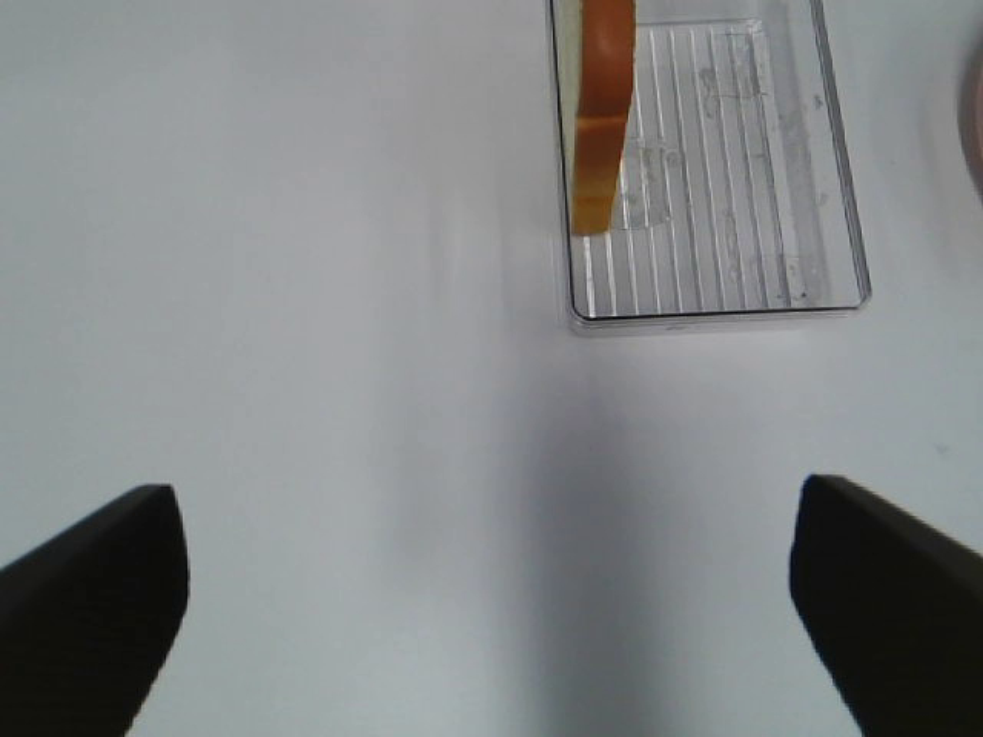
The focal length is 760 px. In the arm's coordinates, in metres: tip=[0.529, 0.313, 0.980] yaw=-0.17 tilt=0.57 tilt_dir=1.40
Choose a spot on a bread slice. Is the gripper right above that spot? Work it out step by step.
Bread slice: pixel (595, 29)
Spot straight below the gripper: (476, 507)
Offset right in the image: about 0.039 m
Offset up in the image: about 0.172 m
Image right, in the arm's axes = (cos(yaw), sin(yaw)) = (cos(-0.17), sin(-0.17)) = (0.986, -0.169)
Image up, in the arm's axes = (-sin(yaw), cos(yaw)) = (0.169, 0.986)
Move = offset right * image right + offset up * image up = 0.039 * (0.986, -0.169) + 0.172 * (0.169, 0.986) = (0.068, 0.163) m
Target = tip + move = (0.529, 0.313) + (0.068, 0.163) = (0.597, 0.476) m
Distance to move = sqrt(0.068^2 + 0.163^2) = 0.177 m
Lined up (within 0.02 m)? 0.177 >= 0.02, so no
